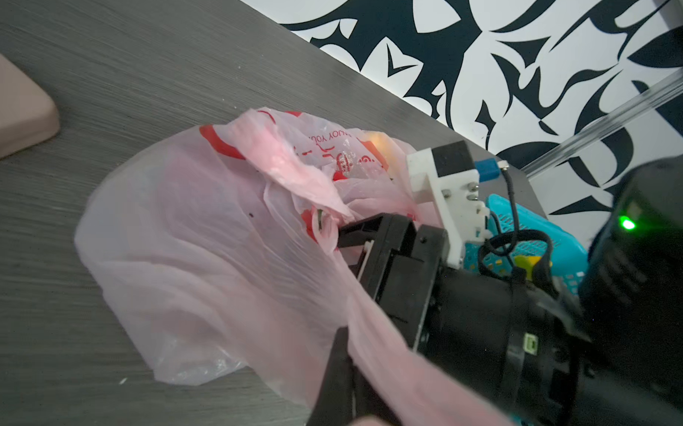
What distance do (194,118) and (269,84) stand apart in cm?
12.5

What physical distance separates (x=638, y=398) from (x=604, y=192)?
2.689 ft

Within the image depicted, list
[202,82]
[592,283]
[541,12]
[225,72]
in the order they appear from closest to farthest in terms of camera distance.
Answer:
[592,283], [202,82], [225,72], [541,12]

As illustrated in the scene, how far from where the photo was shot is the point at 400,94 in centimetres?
58.3

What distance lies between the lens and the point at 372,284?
117 mm

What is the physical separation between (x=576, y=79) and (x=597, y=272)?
746 mm

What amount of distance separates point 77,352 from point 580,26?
0.844m

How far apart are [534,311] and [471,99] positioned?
626 millimetres

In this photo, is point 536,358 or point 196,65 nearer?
point 536,358

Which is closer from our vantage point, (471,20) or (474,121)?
(471,20)

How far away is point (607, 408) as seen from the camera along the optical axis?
93mm

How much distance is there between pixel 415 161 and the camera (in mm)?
179

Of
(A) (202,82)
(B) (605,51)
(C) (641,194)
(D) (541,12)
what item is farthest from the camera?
(B) (605,51)

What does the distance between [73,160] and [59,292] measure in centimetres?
9.6

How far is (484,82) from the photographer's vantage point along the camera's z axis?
0.567 m

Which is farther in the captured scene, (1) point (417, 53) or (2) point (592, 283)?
(1) point (417, 53)

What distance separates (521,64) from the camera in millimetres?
536

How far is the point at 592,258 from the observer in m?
0.094

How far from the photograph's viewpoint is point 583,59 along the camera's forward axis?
0.527m

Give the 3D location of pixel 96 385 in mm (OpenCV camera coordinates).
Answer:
(-147, 96, 160)

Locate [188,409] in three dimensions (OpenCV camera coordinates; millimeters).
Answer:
(-100, 121, 175)

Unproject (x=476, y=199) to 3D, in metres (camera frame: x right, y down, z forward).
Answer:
(0.088, -0.008, 0.158)

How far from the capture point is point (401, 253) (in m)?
0.124
